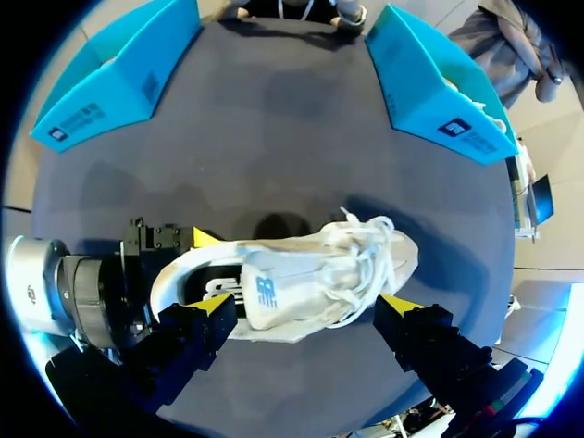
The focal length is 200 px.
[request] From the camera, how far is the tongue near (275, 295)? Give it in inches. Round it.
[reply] roughly 6 inches
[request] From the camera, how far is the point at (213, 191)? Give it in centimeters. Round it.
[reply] roughly 23 centimeters
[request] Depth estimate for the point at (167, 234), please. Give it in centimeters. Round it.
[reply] roughly 16 centimeters
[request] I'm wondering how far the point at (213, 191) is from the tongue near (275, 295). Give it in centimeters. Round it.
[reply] roughly 15 centimeters
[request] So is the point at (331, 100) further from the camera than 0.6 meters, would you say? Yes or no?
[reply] no
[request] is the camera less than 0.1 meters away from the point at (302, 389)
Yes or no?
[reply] no
